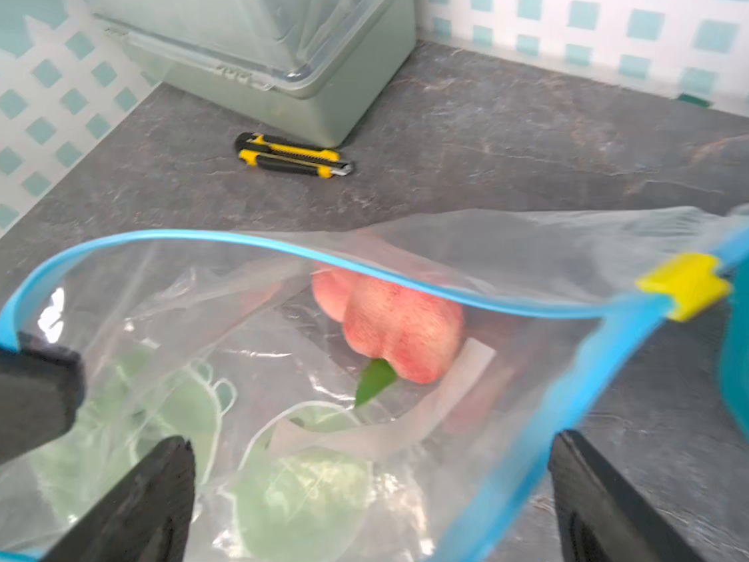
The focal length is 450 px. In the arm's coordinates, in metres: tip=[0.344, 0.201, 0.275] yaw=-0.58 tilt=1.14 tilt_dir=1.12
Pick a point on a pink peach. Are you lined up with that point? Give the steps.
Pink peach: at (396, 331)
Where the gripper would land, going straight down: (467, 555)
Offset right in the picture ≈ -0.031 m
Offset up in the picture ≈ 0.121 m
Picture right, in the arm's axes = (cos(yaw), sin(yaw)) = (cos(-0.58), sin(-0.58)) = (0.836, -0.548)
Picture up, in the arm's axes = (-sin(yaw), cos(yaw)) = (0.548, 0.836)
Move = offset right × picture right + offset up × picture up = -0.031 × (0.836, -0.548) + 0.121 × (0.548, 0.836) = (0.040, 0.118) m
New position = tip + move = (0.344, 0.201) + (0.040, 0.118) = (0.384, 0.319) m
Length of the move = √(0.040² + 0.118²) = 0.125 m
Lined up (within 0.02 m)? 0.125 ≥ 0.02, so no
